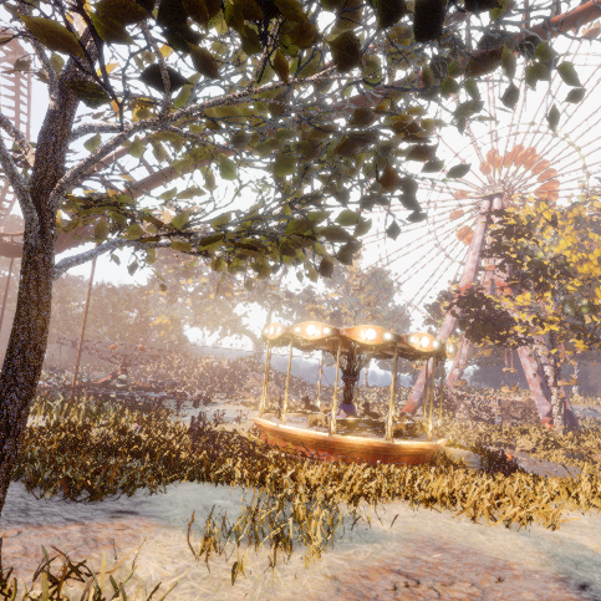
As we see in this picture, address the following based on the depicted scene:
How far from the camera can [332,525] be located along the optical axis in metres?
4.91

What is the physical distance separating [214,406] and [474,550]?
30.4m

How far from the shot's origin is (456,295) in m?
48.7

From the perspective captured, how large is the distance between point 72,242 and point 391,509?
759 inches

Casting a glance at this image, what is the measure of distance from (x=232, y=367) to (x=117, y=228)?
189ft

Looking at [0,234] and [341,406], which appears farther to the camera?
[0,234]

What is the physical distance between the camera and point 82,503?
15.6 feet

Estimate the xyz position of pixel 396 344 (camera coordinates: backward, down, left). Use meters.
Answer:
(-13.78, 1.56, -3.26)

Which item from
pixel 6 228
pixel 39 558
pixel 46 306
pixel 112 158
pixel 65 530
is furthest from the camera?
pixel 6 228

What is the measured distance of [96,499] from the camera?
486 cm

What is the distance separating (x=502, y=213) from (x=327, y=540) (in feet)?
111

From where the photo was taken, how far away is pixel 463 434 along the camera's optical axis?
3391cm

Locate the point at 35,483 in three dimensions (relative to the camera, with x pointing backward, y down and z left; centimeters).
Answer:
(-487, 241, 347)

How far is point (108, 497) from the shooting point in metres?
5.11

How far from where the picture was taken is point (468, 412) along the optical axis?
151ft

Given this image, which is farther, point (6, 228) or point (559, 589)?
point (6, 228)

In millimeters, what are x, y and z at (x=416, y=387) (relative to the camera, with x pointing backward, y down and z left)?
(-48229, 10761, -13882)

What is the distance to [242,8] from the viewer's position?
138cm

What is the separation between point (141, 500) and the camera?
5120 mm

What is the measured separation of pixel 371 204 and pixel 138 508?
462 centimetres

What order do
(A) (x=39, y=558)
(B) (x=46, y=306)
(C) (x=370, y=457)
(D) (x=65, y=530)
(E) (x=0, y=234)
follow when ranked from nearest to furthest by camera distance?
(B) (x=46, y=306) < (A) (x=39, y=558) < (D) (x=65, y=530) < (C) (x=370, y=457) < (E) (x=0, y=234)

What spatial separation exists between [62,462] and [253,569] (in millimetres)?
4299

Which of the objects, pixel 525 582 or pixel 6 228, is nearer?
pixel 525 582
